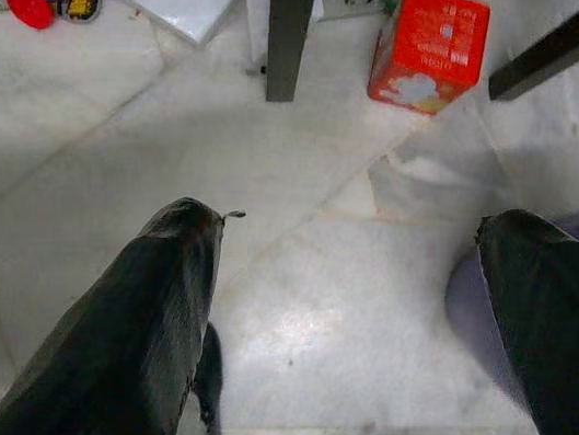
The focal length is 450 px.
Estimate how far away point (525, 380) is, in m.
0.081
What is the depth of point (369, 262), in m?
0.642
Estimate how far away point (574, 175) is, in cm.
70.6
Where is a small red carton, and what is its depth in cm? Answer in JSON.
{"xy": [428, 57], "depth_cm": 54.1}
